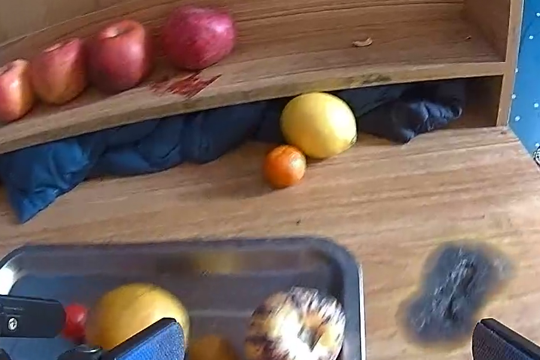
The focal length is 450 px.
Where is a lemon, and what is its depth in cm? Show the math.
Location: (317, 122)
Edges: (282, 132), (354, 118)
Size in the image = √((354 − 282)² + (132 − 118)²) = 73 px
Physical size ≈ 6.1 cm
Depth = focal length × physical size ÷ size in the image = 450 × 6.1 ÷ 73 = 37.6 cm
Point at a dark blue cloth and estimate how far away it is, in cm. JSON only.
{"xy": [39, 173], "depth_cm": 36.7}
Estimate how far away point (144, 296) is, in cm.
23.2
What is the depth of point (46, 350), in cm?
26.1
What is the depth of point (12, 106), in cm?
35.7
